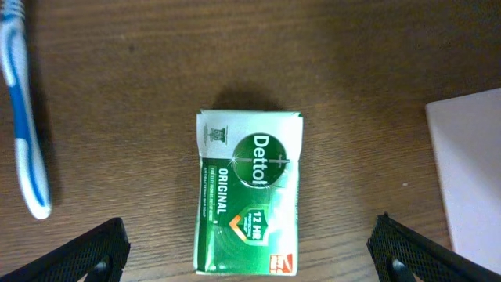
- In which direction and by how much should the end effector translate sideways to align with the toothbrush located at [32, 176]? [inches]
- Left by 5.0in.
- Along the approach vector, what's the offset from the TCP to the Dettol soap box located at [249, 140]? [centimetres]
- 4.6cm.
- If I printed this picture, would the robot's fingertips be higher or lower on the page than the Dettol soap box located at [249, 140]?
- Lower.
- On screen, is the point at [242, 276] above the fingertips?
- No.
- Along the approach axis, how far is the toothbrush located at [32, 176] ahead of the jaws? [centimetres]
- 5.2cm.
